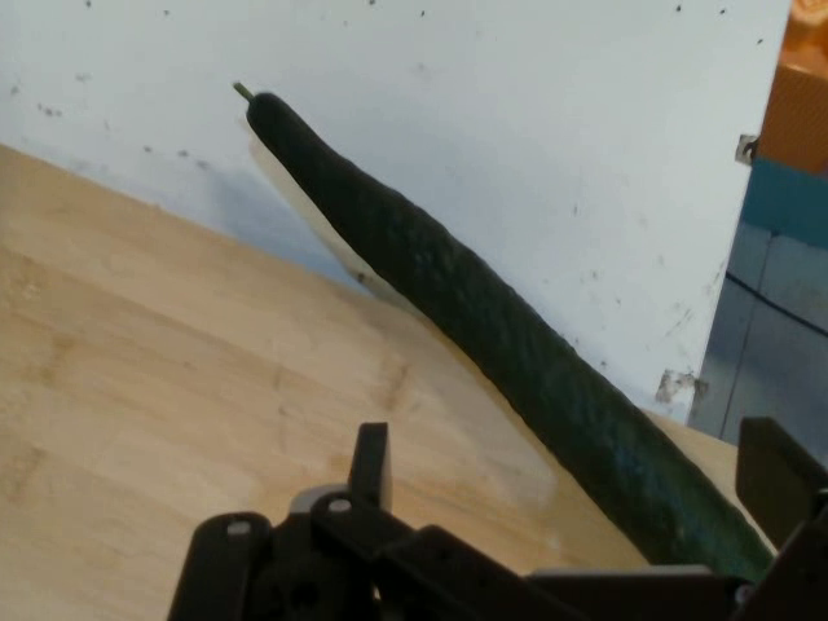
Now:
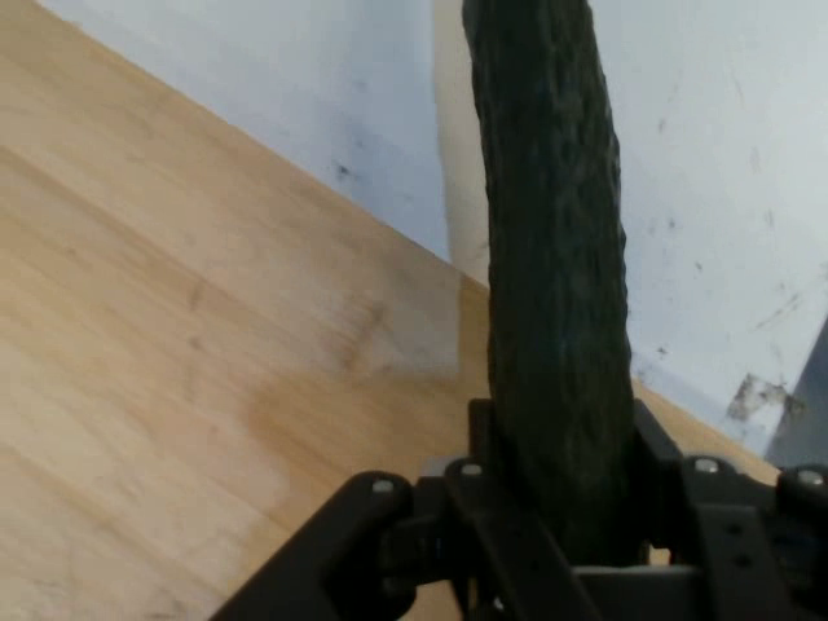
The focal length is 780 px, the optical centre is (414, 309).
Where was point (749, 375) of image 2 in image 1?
[667, 370]
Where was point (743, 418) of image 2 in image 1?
[667, 400]
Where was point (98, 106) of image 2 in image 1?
[188, 262]
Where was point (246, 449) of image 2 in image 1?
[330, 479]
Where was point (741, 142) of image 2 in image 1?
[632, 211]
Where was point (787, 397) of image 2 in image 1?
[695, 381]
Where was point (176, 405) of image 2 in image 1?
[277, 457]
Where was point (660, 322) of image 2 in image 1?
[599, 344]
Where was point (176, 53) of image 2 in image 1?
[229, 214]
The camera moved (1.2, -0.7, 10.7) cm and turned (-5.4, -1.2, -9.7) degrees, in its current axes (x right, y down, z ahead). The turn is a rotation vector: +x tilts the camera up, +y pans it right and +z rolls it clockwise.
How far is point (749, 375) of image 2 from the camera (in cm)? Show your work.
Same point in image 1: (667, 370)
Lens distortion: small
Without the rotation = (667, 370) rotated by (5.4, 1.2, 9.7) degrees = (676, 340)
Disparity in x = 676 - 749 = -73 px
Pixels from centre = 676 - 414 = 262 px
Depth = (focal length · move right - pixels from centre · move ahead) / disparity = (780 · 1.2 - 262 · 10.7) / (-73) = (936 - 2803.4) / (-73) = -1867.4 / (-73) = 25.6 cm
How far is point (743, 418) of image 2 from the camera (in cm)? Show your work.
Same point in image 1: (667, 400)
Lens distortion: small
Without the rotation = (667, 400) rotated by (5.4, 1.2, 9.7) degrees = (670, 369)
Disparity in x = 670 - 743 = -73 px
Pixels from centre = 670 - 414 = 256 px
Depth = (focal length · move right - pixels from centre · move ahead) / disparity = (780 · 1.2 - 256 · 10.7) / (-73) = (936 - 2739.2) / (-73) = -1803.2 / (-73) = 24.7 cm
